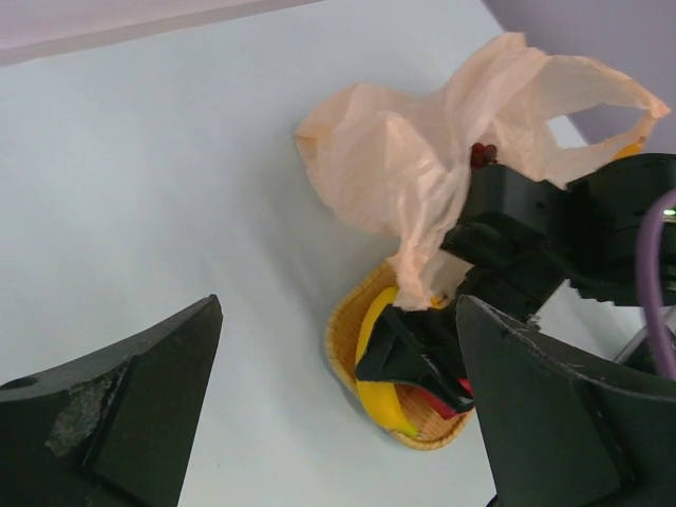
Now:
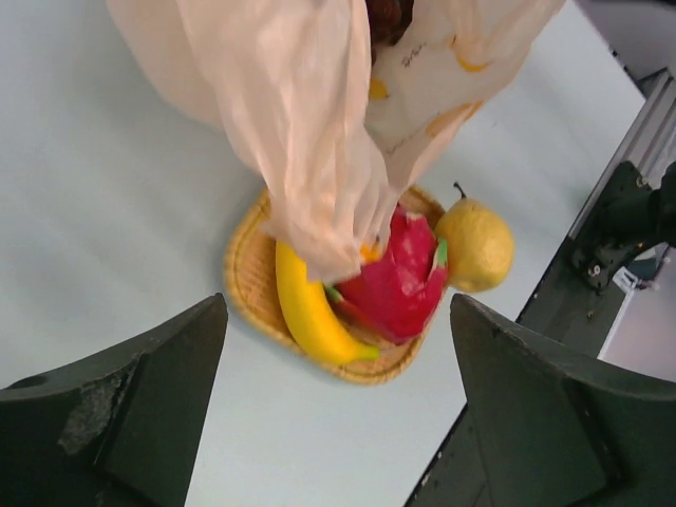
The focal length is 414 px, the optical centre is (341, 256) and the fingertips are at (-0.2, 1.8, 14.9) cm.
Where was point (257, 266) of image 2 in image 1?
[350, 331]
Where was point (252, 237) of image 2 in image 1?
[352, 309]
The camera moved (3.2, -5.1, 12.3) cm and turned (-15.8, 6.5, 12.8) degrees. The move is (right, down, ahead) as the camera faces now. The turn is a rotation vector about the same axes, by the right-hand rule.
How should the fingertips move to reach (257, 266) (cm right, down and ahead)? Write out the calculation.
In image 1: (350, 331)
Lens distortion: small
Corrected for the turn = (350, 331) rotated by (15.8, -6.5, -12.8) degrees = (307, 218)
Disparity in x = 307 - 257 = 50 px
Pixels from centre = 307 - 341 = -34 px
Depth = (focal length * move right - pixels from centre * move ahead) / disparity = (414 * 3.2 - (-34) * 12.3) / 50 = (1324.8 - (-418.2)) / 50 = 1743 / 50 = 34.9 cm
Right of the camera = (x - centre x) * depth / focal length = (257 - 341) * 34.9 / 414 = -7.1 cm
Down from the camera = (y - centre y) * depth / focal length = (266 - 256) * 34.9 / 414 = 0.8 cm
Offset = (right, down, depth) - fingertips = (-7.1, 0.8, 34.9) - (-0.2, 1.8, 14.9) = (-6.9, -1.0, 20.0) cm
Is that point where the fingertips would close? no
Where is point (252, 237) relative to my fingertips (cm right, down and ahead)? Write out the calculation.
In image 1: (352, 309)
Lens distortion: small
Corrected for the turn = (352, 309) rotated by (15.8, -6.5, -12.8) degrees = (304, 196)
Disparity in x = 304 - 252 = 52 px
Pixels from centre = 304 - 341 = -37 px
Depth = (focal length * move right - pixels from centre * move ahead) / disparity = (414 * 3.2 - (-37) * 12.3) / 52 = (1324.8 - (-455.1)) / 52 = 1779.9 / 52 = 34.2 cm
Right of the camera = (x - centre x) * depth / focal length = (252 - 341) * 34.2 / 414 = -7.4 cm
Down from the camera = (y - centre y) * depth / focal length = (237 - 256) * 34.2 / 414 = -1.6 cm
Offset = (right, down, depth) - fingertips = (-7.4, -1.6, 34.2) - (-0.2, 1.8, 14.9) = (-7.2, -3.4, 19.3) cm
Is that point where the fingertips would close? no
